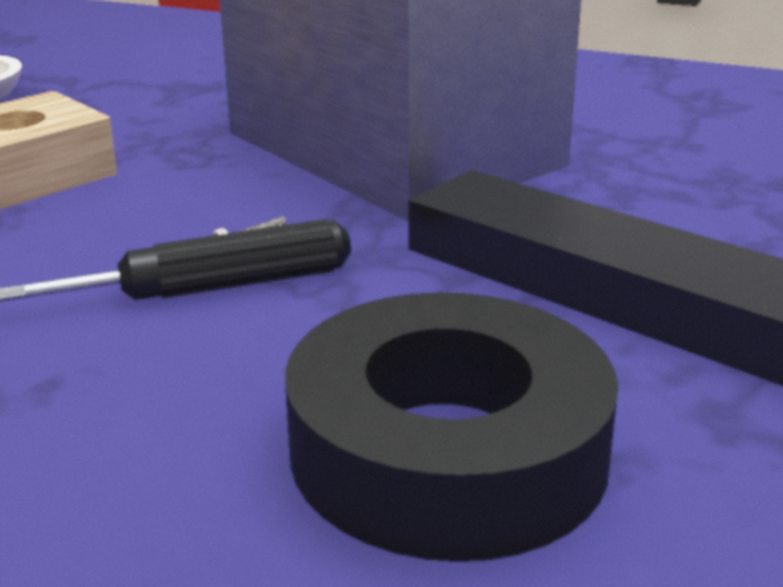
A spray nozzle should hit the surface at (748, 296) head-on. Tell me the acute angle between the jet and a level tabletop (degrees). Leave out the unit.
90
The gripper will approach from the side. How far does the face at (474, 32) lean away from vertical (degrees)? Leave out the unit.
0
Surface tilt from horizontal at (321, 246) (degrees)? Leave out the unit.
68
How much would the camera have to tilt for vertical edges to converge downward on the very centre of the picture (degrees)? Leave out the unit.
61
